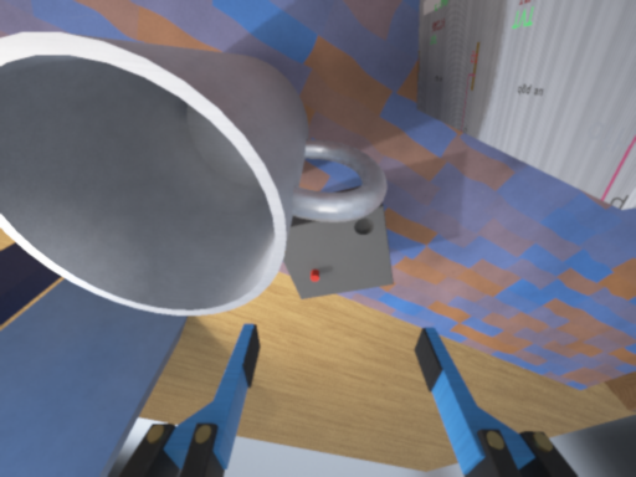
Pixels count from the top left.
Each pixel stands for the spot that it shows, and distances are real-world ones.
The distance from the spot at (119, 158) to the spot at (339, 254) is 12.4cm.
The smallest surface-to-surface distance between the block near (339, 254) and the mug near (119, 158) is 1.6cm.
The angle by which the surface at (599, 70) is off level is 90 degrees.
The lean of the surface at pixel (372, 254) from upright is 90 degrees.
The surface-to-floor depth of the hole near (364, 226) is 0.6cm.
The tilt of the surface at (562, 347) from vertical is 90 degrees.
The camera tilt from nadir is 36 degrees.
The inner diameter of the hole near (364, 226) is 1.3cm.
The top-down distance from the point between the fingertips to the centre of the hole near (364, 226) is 3.3cm.
